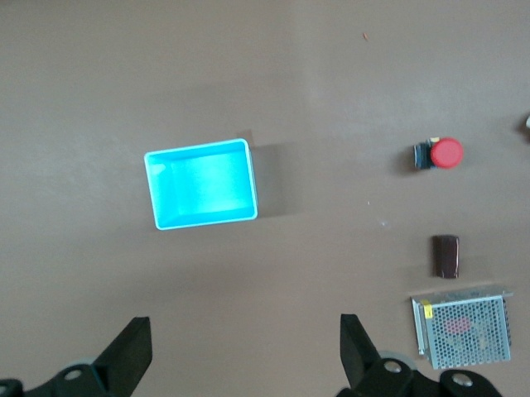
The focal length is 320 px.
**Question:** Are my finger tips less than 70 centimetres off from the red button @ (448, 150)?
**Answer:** Yes.

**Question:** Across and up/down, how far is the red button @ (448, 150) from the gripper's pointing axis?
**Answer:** Right 238 millimetres; up 106 millimetres.

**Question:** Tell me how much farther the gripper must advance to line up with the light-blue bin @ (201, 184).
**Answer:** 353 millimetres.

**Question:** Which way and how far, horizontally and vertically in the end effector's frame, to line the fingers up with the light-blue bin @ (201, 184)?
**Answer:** Left 95 millimetres; up 60 millimetres.

